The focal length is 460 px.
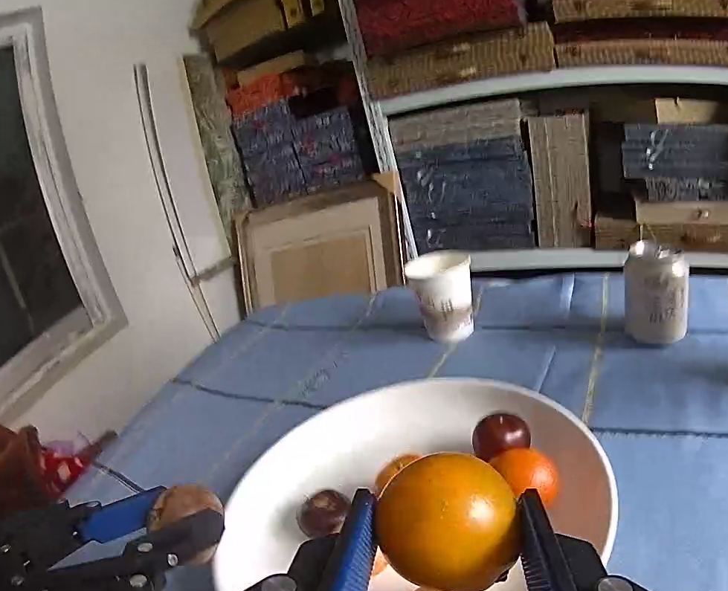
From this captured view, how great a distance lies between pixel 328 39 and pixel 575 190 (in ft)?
3.611

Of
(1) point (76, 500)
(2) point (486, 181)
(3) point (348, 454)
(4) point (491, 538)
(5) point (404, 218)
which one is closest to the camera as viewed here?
(4) point (491, 538)

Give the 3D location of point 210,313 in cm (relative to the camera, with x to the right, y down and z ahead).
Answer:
(-56.8, 4.6, 162.7)

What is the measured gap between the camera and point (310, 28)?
1.443 meters

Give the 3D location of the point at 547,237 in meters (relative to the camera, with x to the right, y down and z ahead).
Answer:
(0.526, -0.184, 1.264)

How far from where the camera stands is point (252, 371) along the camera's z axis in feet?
1.874

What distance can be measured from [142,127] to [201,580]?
151.0 cm

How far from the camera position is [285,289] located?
1.576m

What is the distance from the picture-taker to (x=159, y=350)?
1.436 m

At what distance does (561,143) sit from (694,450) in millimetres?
1096

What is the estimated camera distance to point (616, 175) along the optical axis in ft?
3.763

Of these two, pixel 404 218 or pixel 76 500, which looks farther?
pixel 404 218

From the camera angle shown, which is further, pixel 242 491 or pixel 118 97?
pixel 118 97

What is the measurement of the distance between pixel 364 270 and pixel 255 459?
104.9cm

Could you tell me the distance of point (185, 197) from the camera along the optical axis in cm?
152.8

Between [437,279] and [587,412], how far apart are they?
0.208 meters

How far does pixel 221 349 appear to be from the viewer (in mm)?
657

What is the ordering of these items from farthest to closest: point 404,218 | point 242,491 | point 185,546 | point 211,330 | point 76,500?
point 211,330
point 404,218
point 76,500
point 242,491
point 185,546

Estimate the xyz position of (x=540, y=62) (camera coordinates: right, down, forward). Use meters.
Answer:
(0.422, -0.642, 1.041)

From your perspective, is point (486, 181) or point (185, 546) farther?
point (486, 181)

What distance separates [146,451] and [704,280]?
2.220 feet

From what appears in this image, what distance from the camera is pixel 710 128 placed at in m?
0.901

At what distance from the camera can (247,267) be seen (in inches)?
64.60
